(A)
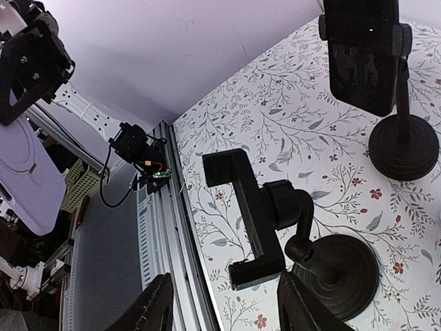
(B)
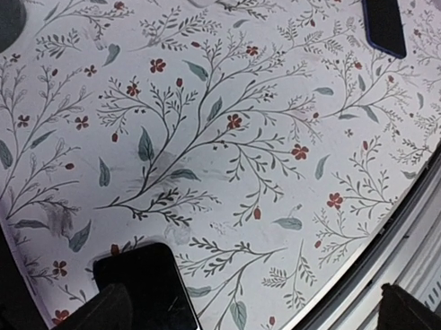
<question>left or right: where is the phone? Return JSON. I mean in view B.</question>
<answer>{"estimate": "right"}</answer>
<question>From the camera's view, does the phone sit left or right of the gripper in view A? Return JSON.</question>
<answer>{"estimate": "right"}</answer>
